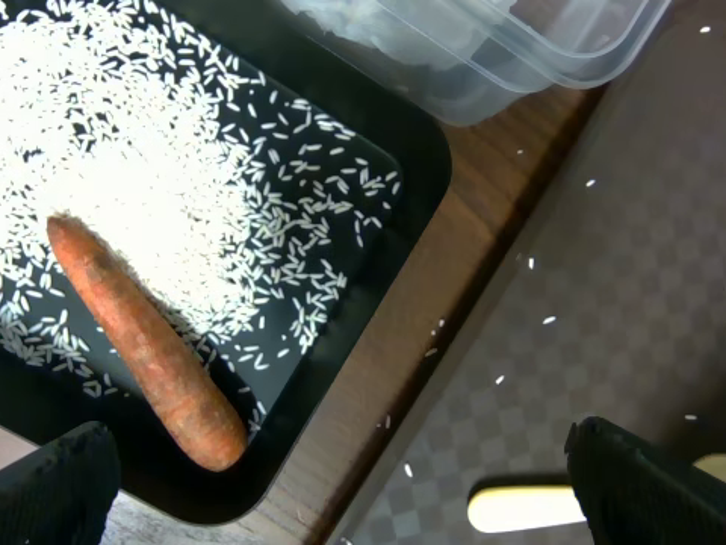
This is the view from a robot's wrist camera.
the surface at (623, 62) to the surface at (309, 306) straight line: 15.2 centimeters
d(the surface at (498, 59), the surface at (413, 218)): 8.0 centimeters
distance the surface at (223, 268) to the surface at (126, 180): 5.8 centimeters
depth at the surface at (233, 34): 21.8 centimeters
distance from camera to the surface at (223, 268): 22.2 centimeters
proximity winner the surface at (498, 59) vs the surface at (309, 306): the surface at (498, 59)
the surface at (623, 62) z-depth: 15.3 centimeters
